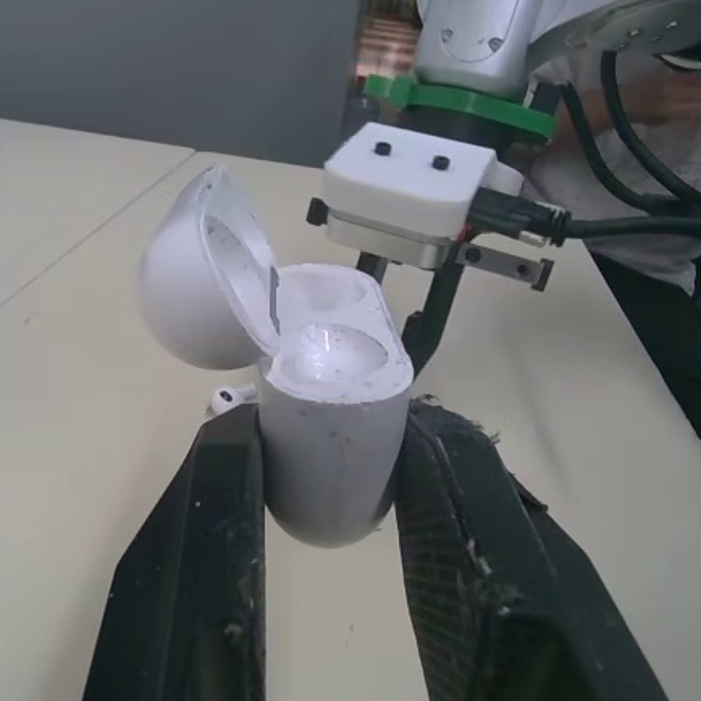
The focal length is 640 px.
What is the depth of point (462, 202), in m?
0.187
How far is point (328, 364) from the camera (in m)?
0.083
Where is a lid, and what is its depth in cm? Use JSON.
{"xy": [209, 280], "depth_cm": 7.8}
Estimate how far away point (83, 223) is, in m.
0.467
